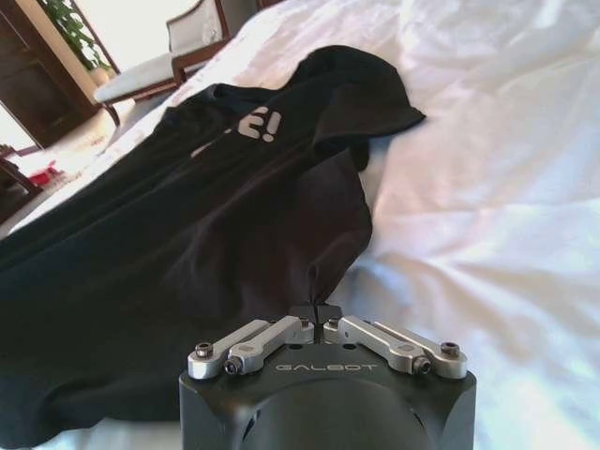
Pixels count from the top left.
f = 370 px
Measured from the camera, the point at (531,131) sits behind the point at (543,402) by 14.5 cm.
The point at (479,304) is at a depth of 24.9 cm.
Between the point at (353,293) and the point at (85,156), the more distant from the lens is the point at (85,156).
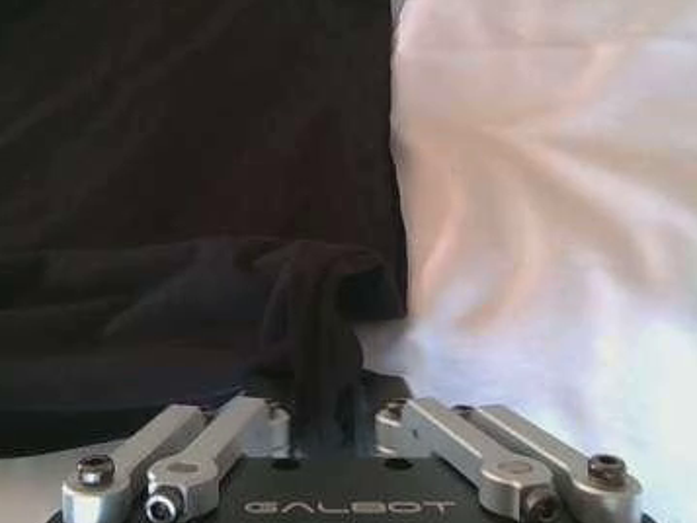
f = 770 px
Measured from the camera, the point at (260,80) sits behind the point at (55,242) by 5.5 cm.
The point at (252,217) is at a depth of 31.1 cm.
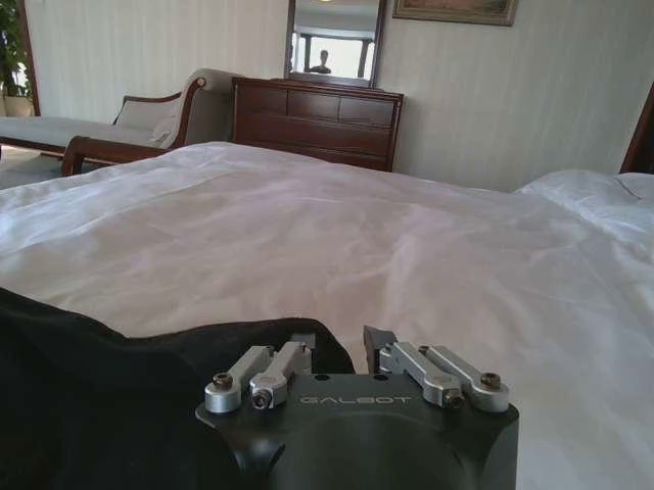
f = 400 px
The point at (456,67) is at a depth of 278.8 cm.
